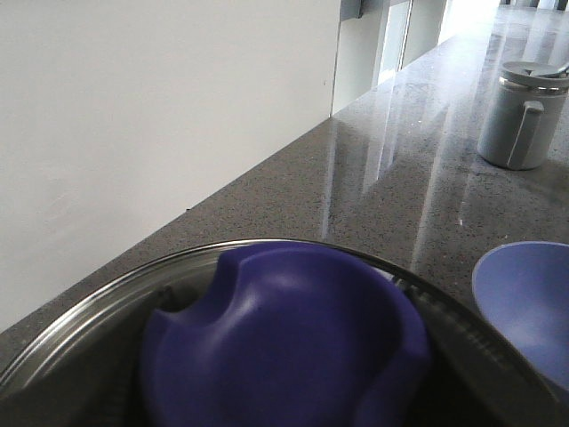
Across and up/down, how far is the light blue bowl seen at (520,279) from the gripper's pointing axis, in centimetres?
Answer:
19.7 centimetres right, 12.0 centimetres down
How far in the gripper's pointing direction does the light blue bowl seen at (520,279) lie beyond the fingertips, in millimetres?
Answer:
roughly 216 millimetres
